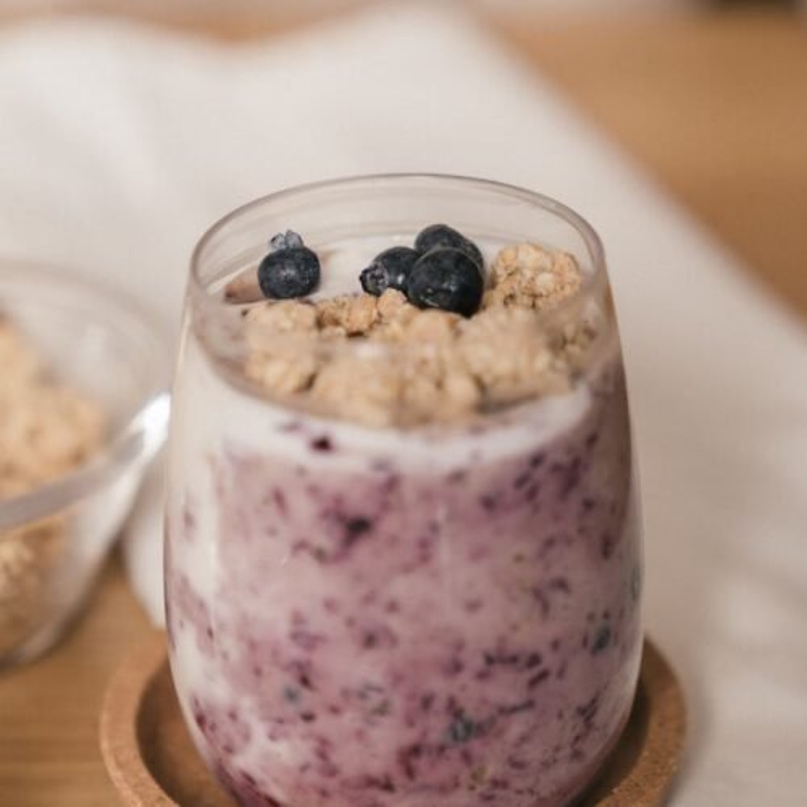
At full length, the glass rim at 405,178 measures close to 65 mm.
Measured from the camera, the farther of the glass rim at 405,178 and the granola topping at 423,347 is the glass rim.
The overall length of the granola topping at 423,347 works out to 54 mm.
